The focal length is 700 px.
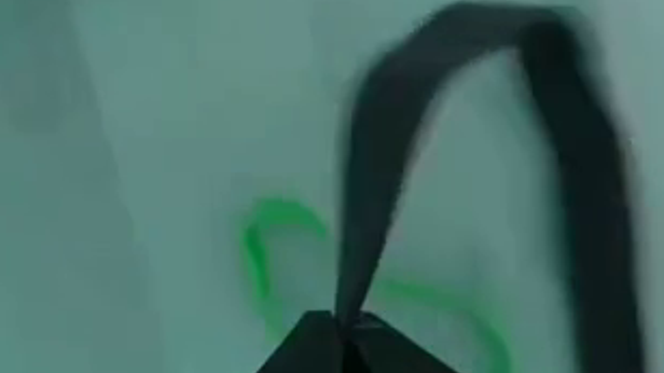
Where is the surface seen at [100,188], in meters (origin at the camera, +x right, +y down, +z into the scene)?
(-0.049, 0.000, 0.144)

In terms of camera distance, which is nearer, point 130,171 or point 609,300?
point 130,171

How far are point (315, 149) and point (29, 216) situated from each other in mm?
63

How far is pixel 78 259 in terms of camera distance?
0.146 meters

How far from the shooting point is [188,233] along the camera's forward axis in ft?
0.491

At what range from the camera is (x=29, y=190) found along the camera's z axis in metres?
0.141

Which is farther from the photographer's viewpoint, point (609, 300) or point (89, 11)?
point (609, 300)

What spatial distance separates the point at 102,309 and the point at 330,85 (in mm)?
70

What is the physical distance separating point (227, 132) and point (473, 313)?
72mm

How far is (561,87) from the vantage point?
0.162 metres

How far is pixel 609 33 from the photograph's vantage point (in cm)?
16.3

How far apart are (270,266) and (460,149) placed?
0.050 m

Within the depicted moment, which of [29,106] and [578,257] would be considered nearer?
[29,106]

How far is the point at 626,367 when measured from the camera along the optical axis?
7.03 inches

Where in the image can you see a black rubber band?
(481,22)

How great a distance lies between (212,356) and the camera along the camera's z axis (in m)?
0.155

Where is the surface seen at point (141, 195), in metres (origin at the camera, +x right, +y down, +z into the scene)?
(-0.041, 0.002, 0.146)

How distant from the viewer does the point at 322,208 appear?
0.509 ft
